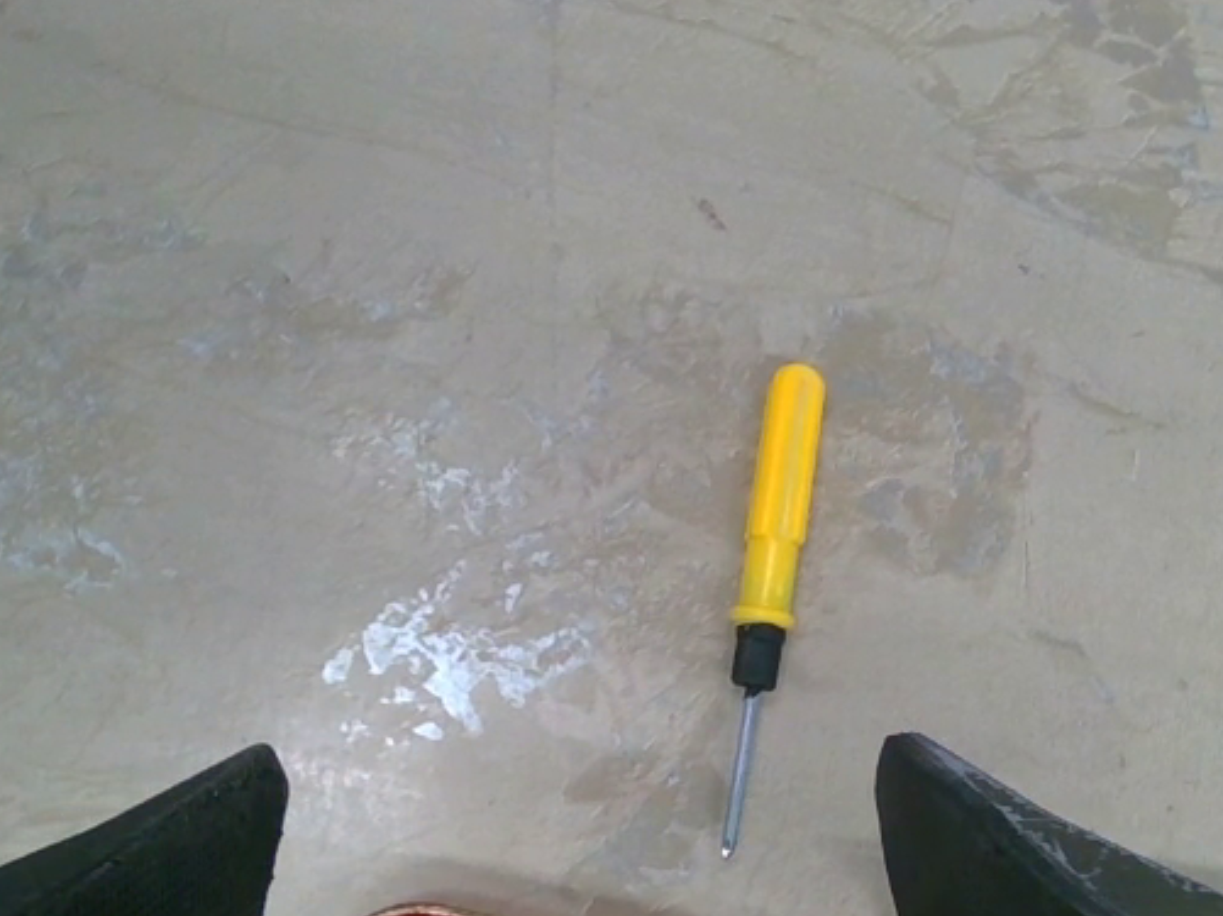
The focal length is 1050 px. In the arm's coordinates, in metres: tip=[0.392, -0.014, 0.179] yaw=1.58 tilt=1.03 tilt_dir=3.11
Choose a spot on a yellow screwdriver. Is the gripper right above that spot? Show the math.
Yellow screwdriver: pixel (789, 443)
Going straight down, the gripper lands at: (574, 777)
Error right in the image ≈ 0.062 m
Error up in the image ≈ 0.097 m
Image right, in the arm's axes = (cos(yaw), sin(yaw)) = (cos(1.58), sin(1.58)) = (-0.009, 1.000)
Image up, in the arm's axes = (-sin(yaw), cos(yaw)) = (-1.000, -0.009)
Move = error right × image right + error up × image up = 0.062 × (-0.009, 1.000) + 0.097 × (-1.000, -0.009) = (-0.098, 0.061) m
New position = tip + move = (0.392, -0.014) + (-0.098, 0.061) = (0.294, 0.047) m
Length of the move = √((-0.098)² + 0.061²) = 0.115 m
Lined up (within 0.02 m)? 0.115 ≥ 0.02, so no
